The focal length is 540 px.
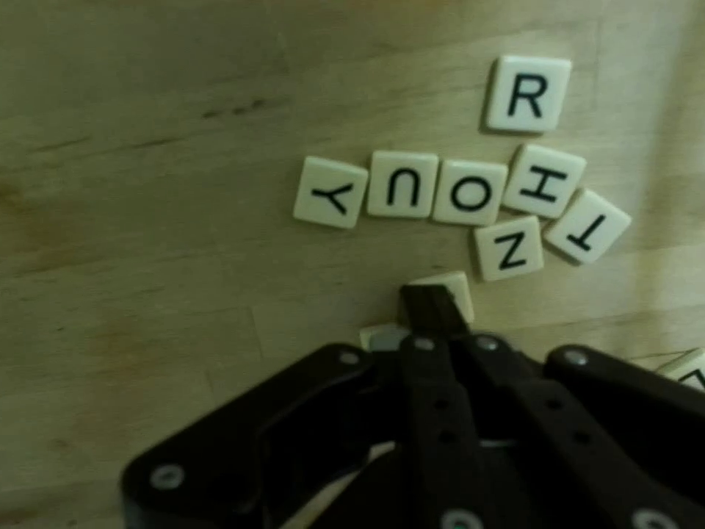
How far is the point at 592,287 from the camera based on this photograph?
0.179 m

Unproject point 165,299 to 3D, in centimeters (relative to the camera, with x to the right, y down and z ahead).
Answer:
(-6.1, 1.1, 17.3)

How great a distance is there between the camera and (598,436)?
9.1 centimetres

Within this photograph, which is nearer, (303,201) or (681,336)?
(303,201)

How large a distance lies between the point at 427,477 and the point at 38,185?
0.138 metres

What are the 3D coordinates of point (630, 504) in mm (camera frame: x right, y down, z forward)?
(37, 32, 73)

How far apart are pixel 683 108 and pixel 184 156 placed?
0.139 m

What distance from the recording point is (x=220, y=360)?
0.185 meters

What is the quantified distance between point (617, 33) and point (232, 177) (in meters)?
0.109

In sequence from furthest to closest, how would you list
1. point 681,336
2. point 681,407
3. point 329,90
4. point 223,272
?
point 681,336, point 223,272, point 329,90, point 681,407

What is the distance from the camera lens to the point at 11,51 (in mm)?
136

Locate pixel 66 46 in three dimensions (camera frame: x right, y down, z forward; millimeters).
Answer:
(-74, -57, 137)

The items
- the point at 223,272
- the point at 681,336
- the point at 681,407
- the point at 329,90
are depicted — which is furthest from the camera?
the point at 681,336

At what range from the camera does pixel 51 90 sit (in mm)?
141

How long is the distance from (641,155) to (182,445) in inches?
5.71

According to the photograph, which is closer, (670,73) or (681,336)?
(670,73)

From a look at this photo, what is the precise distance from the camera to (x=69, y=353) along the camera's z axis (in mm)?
180

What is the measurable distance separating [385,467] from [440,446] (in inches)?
0.42

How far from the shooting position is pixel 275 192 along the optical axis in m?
0.158

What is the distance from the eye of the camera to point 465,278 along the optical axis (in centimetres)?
17.4

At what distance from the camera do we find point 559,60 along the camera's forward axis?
0.143 metres

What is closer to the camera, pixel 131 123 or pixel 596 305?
pixel 131 123

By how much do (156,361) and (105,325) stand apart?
21 millimetres
